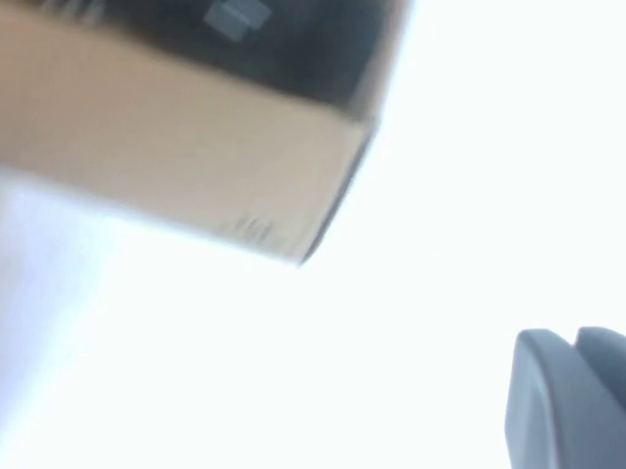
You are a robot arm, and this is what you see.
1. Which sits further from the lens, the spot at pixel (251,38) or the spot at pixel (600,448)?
The spot at pixel (251,38).
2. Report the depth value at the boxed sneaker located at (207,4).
43 centimetres.
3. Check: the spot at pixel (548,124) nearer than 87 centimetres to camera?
Yes.
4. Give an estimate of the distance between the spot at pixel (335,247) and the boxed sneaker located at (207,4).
16 centimetres.
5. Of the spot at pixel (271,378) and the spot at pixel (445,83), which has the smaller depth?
The spot at pixel (271,378).
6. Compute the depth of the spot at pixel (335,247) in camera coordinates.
43 centimetres.
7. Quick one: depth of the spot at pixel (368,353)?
40 centimetres.
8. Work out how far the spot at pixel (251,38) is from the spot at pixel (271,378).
20 centimetres.
